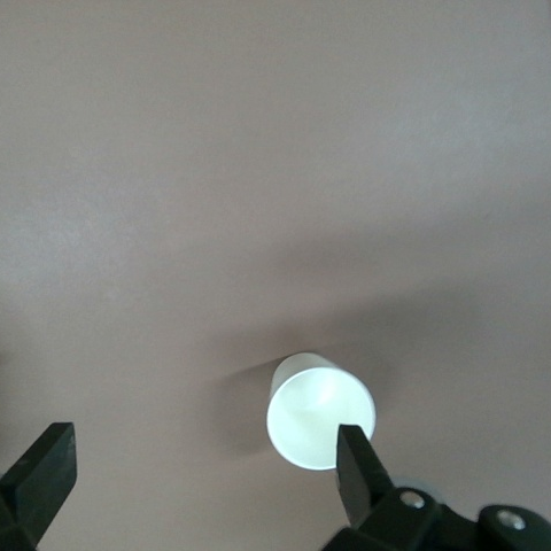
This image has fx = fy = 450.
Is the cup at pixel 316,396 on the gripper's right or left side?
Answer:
Right
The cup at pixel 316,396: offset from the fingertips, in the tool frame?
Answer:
Right 7.6 centimeters / down 4.9 centimeters / forward 19.4 centimeters
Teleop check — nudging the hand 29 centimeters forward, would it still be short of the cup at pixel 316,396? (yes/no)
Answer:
No
